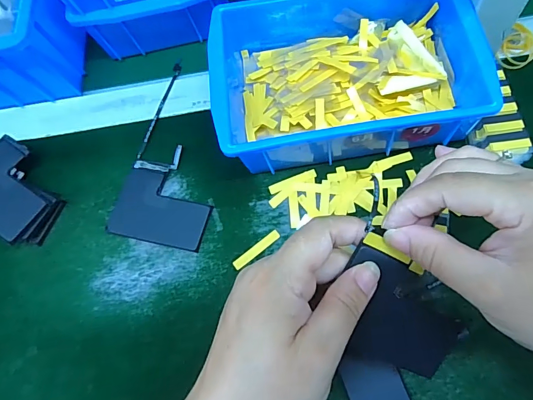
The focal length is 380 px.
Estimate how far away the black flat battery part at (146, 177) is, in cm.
32.2
